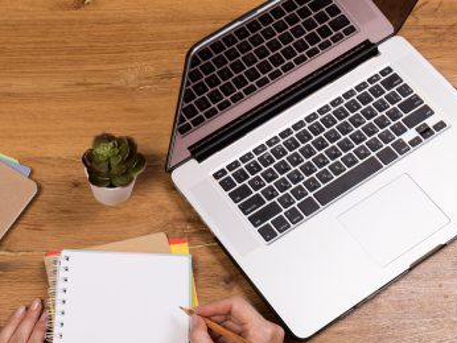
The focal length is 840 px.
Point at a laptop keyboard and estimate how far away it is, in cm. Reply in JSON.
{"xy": [329, 152], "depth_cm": 103.1}
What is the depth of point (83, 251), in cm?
102.6
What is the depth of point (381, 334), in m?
1.005
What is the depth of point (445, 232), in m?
1.011
